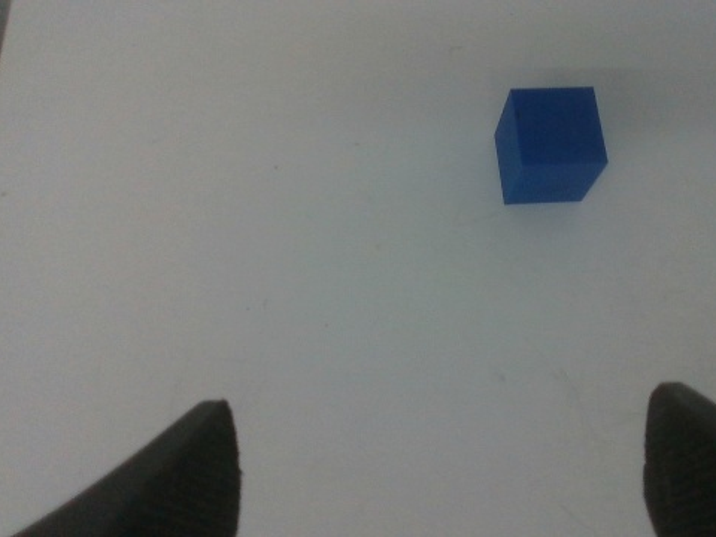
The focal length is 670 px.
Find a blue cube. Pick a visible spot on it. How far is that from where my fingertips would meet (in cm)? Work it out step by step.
Where the fingertips would meet: at (449, 444), depth ≈ 11.9 cm
Blue cube: at (551, 146), depth ≈ 38.2 cm
Forward = object depth - fingertip depth = 38.2 - 11.9 = 26.3 cm
Right of the fingertips ≈ 6.6 cm
Down from the fingertips ≈ -10.0 cm
Total distance = sqrt(forward^2 + right^2 + down^2) = sqrt(26.3^2 + 6.6^2 + (-10.0)^2) = 28.9 cm
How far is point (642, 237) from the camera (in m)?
0.422
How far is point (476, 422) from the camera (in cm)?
37.3
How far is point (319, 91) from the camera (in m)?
0.443
